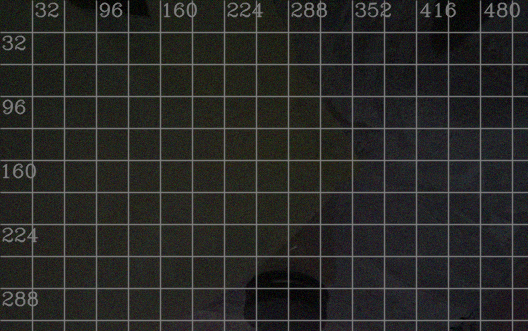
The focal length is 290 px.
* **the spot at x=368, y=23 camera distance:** 15.5 centimetres
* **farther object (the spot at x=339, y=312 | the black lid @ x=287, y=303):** the spot at x=339, y=312
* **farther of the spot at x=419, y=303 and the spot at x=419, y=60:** the spot at x=419, y=303
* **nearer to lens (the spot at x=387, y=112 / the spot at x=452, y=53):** the spot at x=452, y=53
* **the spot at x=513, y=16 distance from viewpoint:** 14.1 centimetres
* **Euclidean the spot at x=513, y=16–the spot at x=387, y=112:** 7.0 centimetres
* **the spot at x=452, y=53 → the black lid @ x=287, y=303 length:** 14.9 centimetres
